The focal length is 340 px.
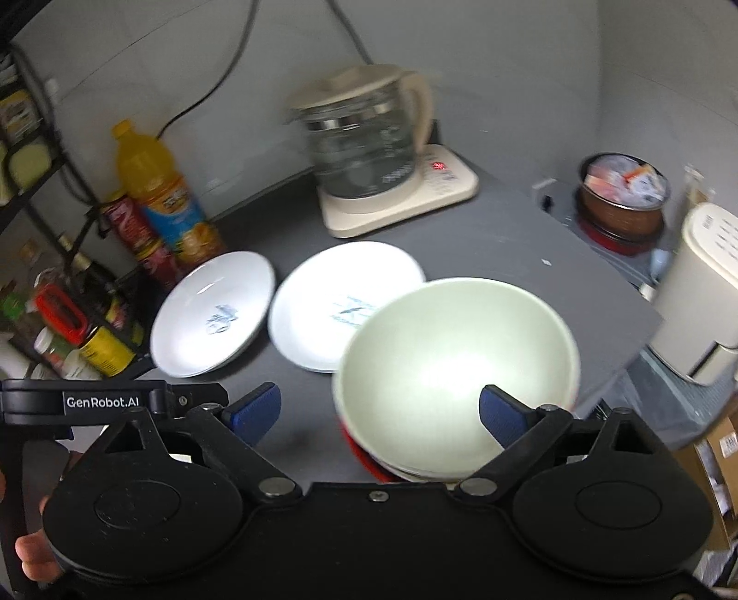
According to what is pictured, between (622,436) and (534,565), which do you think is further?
(622,436)

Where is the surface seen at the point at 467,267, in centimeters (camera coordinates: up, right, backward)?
(4.5, 9.9, -37.8)

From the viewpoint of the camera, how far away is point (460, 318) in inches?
9.95

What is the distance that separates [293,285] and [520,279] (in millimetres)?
256

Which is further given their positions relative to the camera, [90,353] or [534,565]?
[90,353]

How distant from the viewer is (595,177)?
1.999 ft

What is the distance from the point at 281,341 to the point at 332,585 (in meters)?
0.324

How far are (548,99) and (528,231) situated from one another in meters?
0.475

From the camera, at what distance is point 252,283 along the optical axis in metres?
0.427

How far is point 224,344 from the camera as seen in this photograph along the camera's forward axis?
39.5 cm

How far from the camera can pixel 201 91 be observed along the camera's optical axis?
380 mm

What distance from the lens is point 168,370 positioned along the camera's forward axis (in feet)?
1.152

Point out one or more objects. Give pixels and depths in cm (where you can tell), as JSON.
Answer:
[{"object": "juice bottle", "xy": [157, 185], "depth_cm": 37.0}, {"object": "green bowl", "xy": [455, 365], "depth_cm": 25.9}, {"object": "glass kettle", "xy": [369, 143]}]

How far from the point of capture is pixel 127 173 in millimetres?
340

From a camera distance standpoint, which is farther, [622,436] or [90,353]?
[90,353]

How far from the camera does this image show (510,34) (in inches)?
18.69

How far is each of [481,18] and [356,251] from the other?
505 mm

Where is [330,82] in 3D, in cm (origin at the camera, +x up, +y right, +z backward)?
(26.6, -5.8, -34.3)
